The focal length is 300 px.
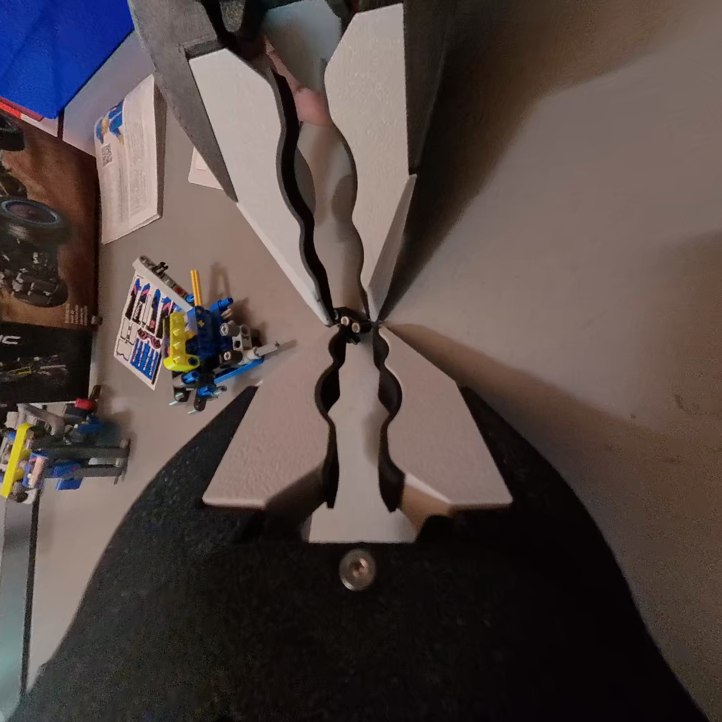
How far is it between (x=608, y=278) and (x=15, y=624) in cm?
65.2

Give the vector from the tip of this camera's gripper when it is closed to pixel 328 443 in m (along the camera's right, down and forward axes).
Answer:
(-0.008, 0.035, -0.076)

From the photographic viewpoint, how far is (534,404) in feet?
0.392

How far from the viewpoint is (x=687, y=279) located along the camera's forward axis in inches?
3.94

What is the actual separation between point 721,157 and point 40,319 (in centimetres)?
43.7

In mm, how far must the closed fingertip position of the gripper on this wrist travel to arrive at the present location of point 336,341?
33

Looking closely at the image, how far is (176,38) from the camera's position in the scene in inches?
3.61

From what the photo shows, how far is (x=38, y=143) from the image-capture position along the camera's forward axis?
0.925 ft

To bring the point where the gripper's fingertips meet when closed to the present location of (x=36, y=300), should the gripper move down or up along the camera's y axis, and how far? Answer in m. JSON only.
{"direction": "up", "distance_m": 0.039}

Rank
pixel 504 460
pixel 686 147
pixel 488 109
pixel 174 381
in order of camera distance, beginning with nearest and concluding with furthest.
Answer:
pixel 504 460 < pixel 686 147 < pixel 488 109 < pixel 174 381

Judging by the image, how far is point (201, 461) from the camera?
72 millimetres

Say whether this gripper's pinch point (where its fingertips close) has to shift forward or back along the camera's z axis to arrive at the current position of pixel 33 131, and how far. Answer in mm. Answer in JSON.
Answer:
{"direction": "forward", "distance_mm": 127}

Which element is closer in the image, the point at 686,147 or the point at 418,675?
the point at 418,675

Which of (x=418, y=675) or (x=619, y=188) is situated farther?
(x=619, y=188)

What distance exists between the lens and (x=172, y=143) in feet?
0.851

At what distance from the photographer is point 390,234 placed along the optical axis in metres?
0.116

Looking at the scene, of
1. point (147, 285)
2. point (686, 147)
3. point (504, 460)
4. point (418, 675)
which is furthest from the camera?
point (147, 285)

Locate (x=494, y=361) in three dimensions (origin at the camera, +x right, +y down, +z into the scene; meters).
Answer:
(0.056, 0.000, 0.127)

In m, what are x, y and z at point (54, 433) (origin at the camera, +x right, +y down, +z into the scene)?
(-0.249, 0.058, 0.246)

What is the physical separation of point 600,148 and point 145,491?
0.181 metres

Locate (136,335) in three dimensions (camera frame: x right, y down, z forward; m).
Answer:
(-0.198, -0.022, 0.267)

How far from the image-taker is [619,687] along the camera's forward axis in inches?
1.53

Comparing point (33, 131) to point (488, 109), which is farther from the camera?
point (33, 131)

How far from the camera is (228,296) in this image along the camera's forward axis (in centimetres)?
21.3

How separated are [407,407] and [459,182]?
0.113 meters

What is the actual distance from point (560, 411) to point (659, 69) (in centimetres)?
12.6
